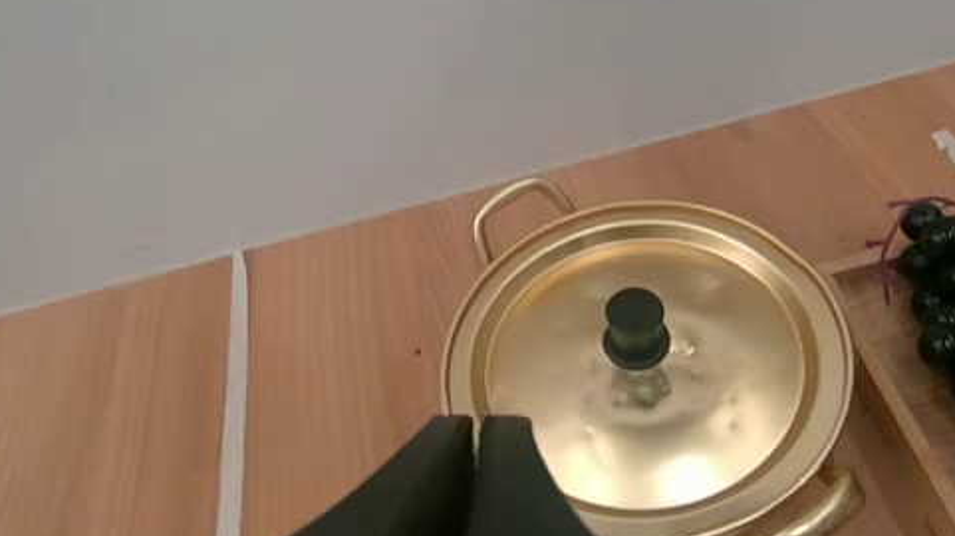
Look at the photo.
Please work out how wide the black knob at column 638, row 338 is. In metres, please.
0.024
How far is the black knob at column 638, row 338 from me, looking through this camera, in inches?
12.0
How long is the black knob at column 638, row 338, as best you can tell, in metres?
0.034
